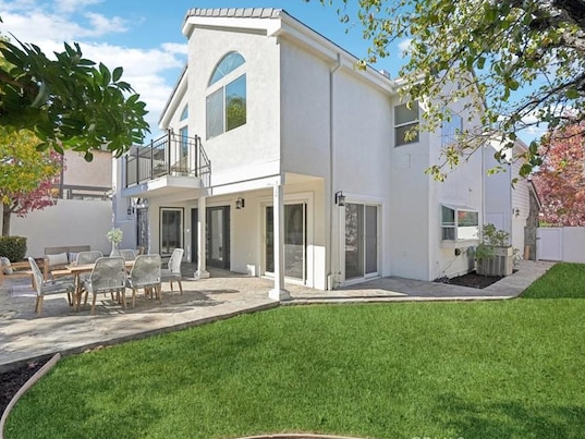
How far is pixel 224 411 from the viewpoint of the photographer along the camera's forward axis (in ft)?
12.6

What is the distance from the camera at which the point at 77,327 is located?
6358mm

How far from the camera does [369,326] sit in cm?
701

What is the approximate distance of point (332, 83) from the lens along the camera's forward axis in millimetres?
10189

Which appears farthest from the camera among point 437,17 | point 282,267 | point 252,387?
point 282,267

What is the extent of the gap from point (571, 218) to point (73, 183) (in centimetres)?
3499

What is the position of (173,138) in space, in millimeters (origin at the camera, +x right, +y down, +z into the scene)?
(-5334, -3603, 14371)

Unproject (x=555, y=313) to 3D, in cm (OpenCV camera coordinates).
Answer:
(608, 218, 803)

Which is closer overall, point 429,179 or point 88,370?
point 88,370

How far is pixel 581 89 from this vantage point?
3240mm

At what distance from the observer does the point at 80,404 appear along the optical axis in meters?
3.86

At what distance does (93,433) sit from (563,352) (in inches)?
278

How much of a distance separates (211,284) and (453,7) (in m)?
9.64

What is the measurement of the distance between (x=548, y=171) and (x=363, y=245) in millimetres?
13733

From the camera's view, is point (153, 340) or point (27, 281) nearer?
point (153, 340)

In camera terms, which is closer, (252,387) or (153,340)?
(252,387)

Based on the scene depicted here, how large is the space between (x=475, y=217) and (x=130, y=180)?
15894 millimetres

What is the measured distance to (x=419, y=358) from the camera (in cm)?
544

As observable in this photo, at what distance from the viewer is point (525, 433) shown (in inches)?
144

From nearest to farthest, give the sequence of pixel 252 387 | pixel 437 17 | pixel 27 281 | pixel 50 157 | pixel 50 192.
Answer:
1. pixel 437 17
2. pixel 252 387
3. pixel 27 281
4. pixel 50 157
5. pixel 50 192

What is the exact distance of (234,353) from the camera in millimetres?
5507

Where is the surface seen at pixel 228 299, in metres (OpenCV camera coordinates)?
(-1.78, 2.18, 8.90)

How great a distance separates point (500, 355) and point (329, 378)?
10.0 ft
